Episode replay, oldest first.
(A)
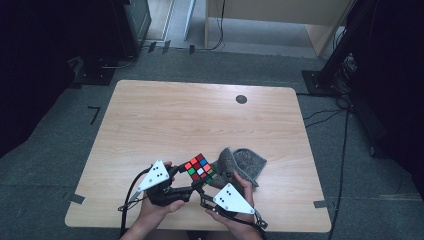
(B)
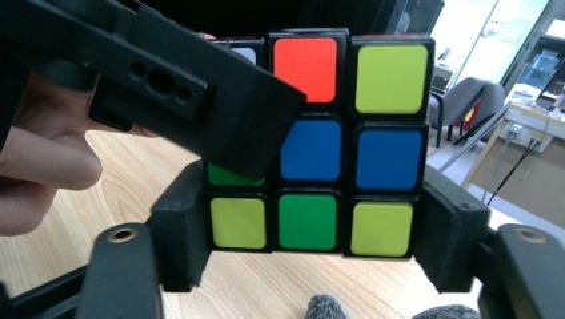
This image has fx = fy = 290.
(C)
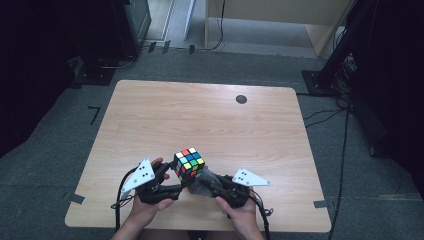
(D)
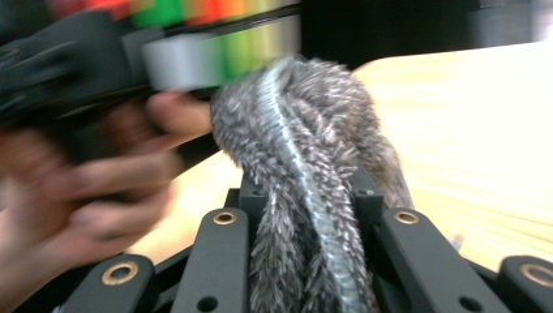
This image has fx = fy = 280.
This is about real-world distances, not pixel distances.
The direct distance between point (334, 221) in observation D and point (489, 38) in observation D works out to 71.8 inches.
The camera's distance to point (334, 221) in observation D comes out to 2.8 inches.
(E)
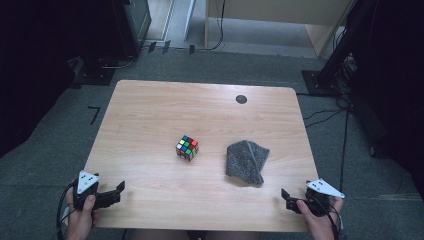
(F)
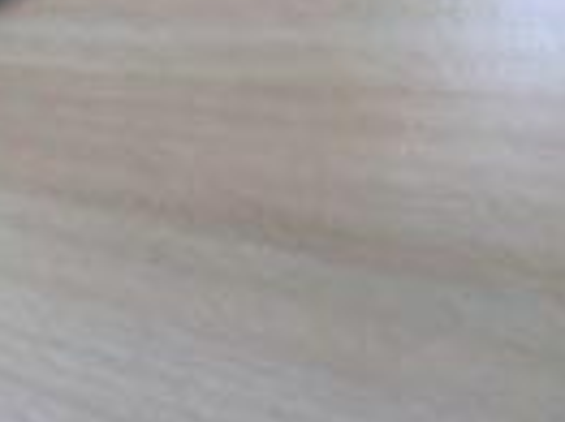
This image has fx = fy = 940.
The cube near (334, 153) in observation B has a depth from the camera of 2.9 inches.
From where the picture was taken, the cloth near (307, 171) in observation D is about 3.0 inches away.
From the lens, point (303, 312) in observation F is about 5.5 inches away.
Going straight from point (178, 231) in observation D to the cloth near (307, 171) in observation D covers 11.6 inches.
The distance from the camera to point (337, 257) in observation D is 2.6 inches.
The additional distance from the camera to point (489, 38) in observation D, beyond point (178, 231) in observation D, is 42.9 inches.
